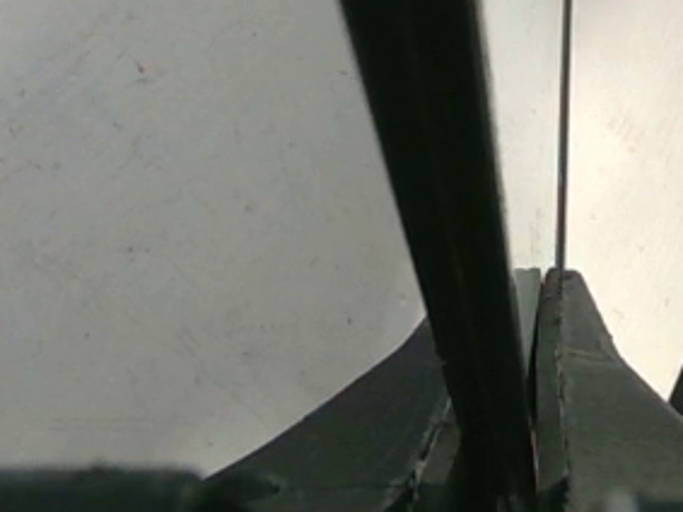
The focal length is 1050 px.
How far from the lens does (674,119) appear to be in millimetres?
316

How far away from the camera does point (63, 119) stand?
0.206 meters

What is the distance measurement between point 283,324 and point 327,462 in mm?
145

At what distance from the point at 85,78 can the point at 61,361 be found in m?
0.053

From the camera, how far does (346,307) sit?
0.236m

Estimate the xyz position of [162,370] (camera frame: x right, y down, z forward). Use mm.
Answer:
(-32, 21, 210)

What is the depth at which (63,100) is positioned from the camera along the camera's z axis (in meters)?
0.207

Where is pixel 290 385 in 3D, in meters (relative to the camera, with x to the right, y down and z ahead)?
(-0.009, 0.026, 0.225)

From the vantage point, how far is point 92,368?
7.98 inches

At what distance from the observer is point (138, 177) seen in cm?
21.3

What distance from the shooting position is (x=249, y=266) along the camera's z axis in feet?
0.734

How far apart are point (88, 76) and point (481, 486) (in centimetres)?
14.4

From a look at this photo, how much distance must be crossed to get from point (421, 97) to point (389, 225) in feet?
0.630

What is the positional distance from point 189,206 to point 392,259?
51 millimetres

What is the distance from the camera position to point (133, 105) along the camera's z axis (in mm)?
214

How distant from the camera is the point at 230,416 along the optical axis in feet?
0.711

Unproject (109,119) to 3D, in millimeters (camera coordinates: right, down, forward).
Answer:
(-43, -26, 211)
